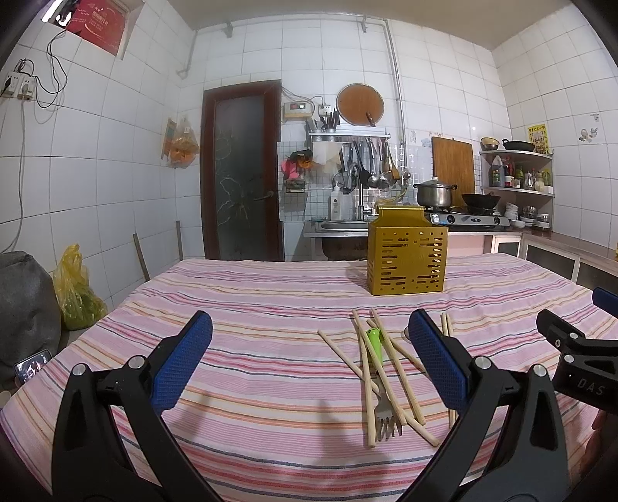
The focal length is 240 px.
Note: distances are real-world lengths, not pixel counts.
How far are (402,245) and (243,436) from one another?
384 millimetres

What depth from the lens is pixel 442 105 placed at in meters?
1.541

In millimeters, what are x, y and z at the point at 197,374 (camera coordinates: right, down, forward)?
(-121, 139, 212)

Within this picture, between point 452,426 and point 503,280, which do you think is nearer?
point 452,426

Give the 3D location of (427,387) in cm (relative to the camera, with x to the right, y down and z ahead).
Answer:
(12.0, 14.2, 18.8)

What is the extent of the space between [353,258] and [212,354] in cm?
112.1

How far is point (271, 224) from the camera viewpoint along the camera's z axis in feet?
5.820

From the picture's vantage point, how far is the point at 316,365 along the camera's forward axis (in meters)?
0.243

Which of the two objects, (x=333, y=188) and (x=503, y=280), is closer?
(x=503, y=280)

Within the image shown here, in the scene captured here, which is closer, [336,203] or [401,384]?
[401,384]

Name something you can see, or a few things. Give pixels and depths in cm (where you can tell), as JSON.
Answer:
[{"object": "yellow bag", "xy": [75, 294]}, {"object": "pink striped cloth", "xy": [251, 309], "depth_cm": 37.3}, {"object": "dark door", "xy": [241, 174], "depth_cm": 171.3}, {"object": "yellow perforated utensil holder", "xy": [406, 256], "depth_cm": 41.5}, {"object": "green-handled fork", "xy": [376, 346], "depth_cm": 26.2}]

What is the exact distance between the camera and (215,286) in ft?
1.518

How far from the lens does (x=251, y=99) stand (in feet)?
5.194

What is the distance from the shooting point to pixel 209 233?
180.3cm

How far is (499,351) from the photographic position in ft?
0.679

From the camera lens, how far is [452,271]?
0.510 meters

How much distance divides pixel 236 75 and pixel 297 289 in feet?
6.272

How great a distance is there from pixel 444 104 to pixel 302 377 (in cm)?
222.4
